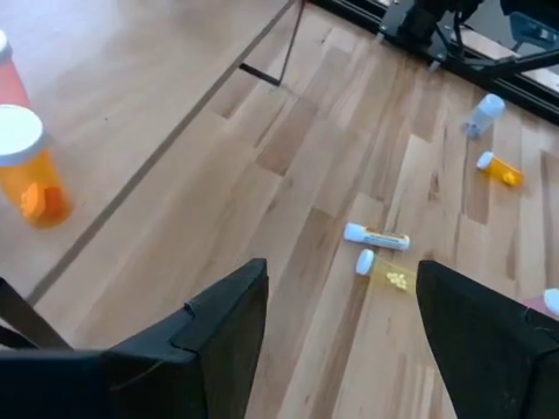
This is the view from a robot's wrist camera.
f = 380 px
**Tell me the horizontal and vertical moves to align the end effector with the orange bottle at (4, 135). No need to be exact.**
Aiming the tool tip at the orange bottle at (4, 135) without moving forward requires 131 mm to the left and 34 mm up.

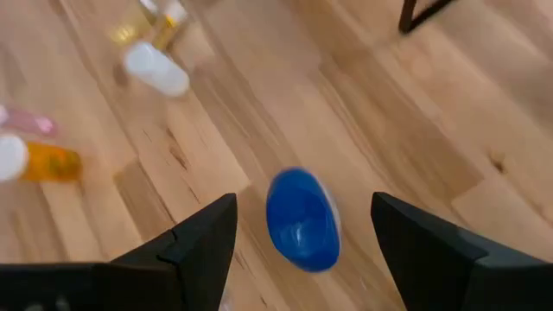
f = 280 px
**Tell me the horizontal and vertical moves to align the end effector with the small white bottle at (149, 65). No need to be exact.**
Aiming the tool tip at the small white bottle at (149, 65) without moving forward requires 133 mm to the left and 44 mm up.

